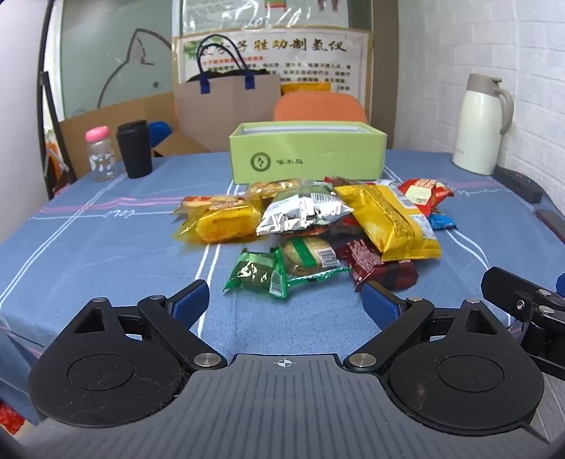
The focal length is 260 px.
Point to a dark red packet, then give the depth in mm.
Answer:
(374, 268), 222 mm

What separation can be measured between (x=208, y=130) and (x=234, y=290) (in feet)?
2.970

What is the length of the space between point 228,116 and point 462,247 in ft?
3.110

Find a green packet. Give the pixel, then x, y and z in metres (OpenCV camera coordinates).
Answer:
[257,275], at (-0.026, 0.047, 0.227)

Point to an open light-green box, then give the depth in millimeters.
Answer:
(307, 155), 454 millimeters

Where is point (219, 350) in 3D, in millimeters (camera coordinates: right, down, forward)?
(-53, 99, 183)

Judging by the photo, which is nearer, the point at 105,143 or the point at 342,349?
the point at 342,349

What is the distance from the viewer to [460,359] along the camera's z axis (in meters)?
0.053

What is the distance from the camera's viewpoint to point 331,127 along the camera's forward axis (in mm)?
580

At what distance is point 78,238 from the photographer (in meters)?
0.318

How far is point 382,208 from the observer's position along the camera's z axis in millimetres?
246

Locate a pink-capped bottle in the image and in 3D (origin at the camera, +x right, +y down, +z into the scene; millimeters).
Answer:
[100,153], at (-455, -168, 506)

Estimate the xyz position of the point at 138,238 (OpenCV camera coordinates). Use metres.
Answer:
(-0.205, 0.022, 0.320)

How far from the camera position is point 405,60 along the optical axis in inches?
39.12

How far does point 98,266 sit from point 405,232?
0.352m

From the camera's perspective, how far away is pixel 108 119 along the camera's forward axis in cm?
59.9

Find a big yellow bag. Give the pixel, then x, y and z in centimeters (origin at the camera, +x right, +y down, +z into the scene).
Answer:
[392, 219], at (9.7, -0.3, 23.1)

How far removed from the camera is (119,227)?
0.345 metres

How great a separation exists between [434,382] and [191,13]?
1461 millimetres

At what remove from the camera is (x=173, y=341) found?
0.219ft

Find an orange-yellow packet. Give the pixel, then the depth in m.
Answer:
[222, 222], 0.290 m

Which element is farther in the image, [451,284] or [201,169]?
[201,169]

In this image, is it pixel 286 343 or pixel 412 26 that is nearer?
pixel 286 343
